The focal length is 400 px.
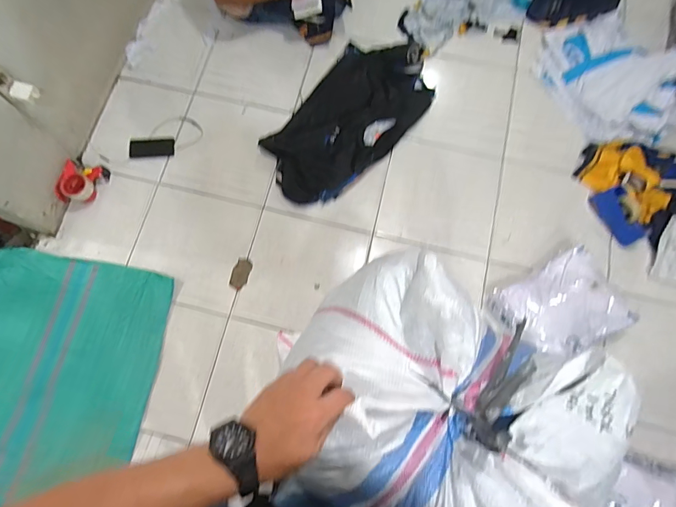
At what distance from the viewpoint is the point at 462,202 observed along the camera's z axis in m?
1.503

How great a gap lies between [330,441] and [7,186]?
1249 mm

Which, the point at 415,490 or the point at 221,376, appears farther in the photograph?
the point at 221,376

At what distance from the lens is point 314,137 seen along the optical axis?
4.895 ft

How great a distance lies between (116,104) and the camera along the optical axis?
4.903 ft

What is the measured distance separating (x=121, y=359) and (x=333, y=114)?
1.148 m

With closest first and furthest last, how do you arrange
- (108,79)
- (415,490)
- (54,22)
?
1. (415,490)
2. (54,22)
3. (108,79)

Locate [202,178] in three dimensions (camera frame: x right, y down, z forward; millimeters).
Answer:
(-512, -283, 1481)

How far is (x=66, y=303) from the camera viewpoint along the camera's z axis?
1.317 meters

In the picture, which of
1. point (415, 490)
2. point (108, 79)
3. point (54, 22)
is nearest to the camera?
point (415, 490)

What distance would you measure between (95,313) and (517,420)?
1.323 metres

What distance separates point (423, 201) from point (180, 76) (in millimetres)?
1060

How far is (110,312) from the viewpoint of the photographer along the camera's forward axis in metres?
1.314

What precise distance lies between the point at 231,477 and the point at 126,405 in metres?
1.094

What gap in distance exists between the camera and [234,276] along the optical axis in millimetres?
1376

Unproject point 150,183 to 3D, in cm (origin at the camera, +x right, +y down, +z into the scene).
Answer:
(-69.7, -26.0, 145.1)

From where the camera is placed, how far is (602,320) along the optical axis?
1.299 metres

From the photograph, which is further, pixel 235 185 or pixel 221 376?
pixel 235 185

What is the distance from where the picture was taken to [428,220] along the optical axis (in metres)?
1.479

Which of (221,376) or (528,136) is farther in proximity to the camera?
(528,136)

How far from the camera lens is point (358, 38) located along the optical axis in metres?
1.607

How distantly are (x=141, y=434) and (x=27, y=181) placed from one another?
2.837 feet

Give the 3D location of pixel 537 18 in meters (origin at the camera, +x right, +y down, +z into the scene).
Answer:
(0.794, -0.944, 1.675)
